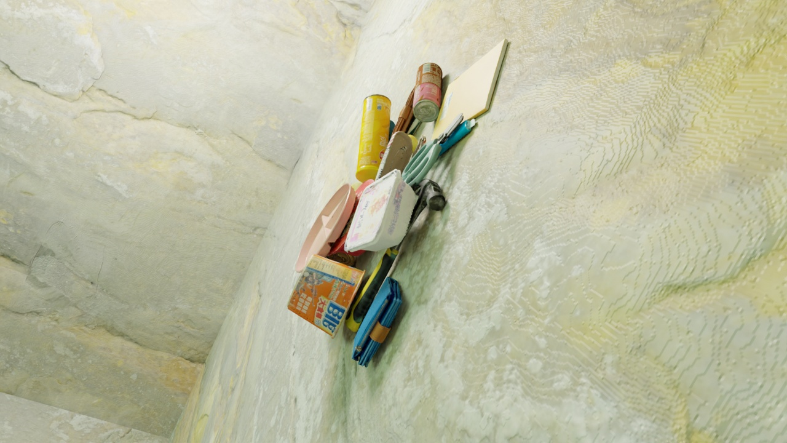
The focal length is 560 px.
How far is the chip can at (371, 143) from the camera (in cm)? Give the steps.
Edge pixels: (379, 94), (370, 179)
Real size parallel to the image plane ~ 20.0 cm
Apparent size = sqrt((379 - 370)**2 + (179 - 94)**2) = 85 px
Distance from the camera = focal length * real size / apparent size = 560 * 20.0 / 85 = 131.8 cm
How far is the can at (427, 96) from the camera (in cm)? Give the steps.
Edge pixels: (432, 62), (423, 122)
Real size parallel to the image plane ~ 12.8 cm
Apparent size = sqrt((432 - 423)**2 + (122 - 62)**2) = 61 px
Distance from the camera = focal length * real size / apparent size = 560 * 12.8 / 61 = 117.5 cm
